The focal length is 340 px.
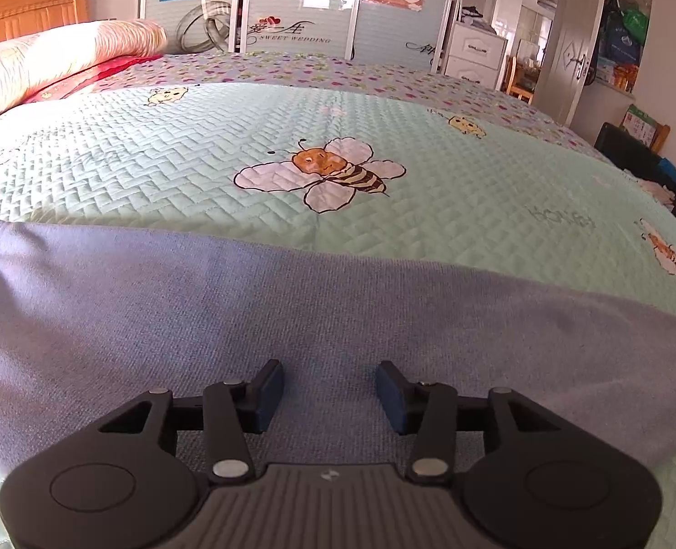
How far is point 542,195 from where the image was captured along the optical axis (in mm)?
367

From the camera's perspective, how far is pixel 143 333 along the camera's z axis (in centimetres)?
14.5

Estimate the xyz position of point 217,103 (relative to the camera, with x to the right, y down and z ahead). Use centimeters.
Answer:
(-19.0, -27.3, 46.6)

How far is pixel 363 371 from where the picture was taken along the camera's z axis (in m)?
0.147

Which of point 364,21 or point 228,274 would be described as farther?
point 364,21

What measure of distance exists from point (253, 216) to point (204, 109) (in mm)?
317

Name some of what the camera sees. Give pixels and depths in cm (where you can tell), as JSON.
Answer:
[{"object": "folded garment", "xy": [316, 307], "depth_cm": 16.8}, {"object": "quilted bedspread", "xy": [162, 160], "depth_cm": 30.4}, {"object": "headboard", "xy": [25, 11]}, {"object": "door", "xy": [576, 56], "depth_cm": 160.2}, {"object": "pillow", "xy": [62, 56]}, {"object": "wardrobe", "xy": [289, 20], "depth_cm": 164.8}]

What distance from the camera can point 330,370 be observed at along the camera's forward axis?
0.146 metres

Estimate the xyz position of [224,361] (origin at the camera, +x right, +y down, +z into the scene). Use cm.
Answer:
(-5.1, 3.9, 14.2)

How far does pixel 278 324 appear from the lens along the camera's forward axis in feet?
0.523

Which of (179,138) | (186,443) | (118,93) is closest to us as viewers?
(186,443)

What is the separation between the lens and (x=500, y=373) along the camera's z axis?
152mm

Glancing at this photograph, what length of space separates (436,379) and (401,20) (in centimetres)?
224.4

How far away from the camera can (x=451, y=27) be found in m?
1.629

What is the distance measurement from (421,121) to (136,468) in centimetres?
57.8

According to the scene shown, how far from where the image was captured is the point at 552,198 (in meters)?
0.369

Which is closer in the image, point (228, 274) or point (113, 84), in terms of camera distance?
point (228, 274)

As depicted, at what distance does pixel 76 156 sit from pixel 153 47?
3.810ft
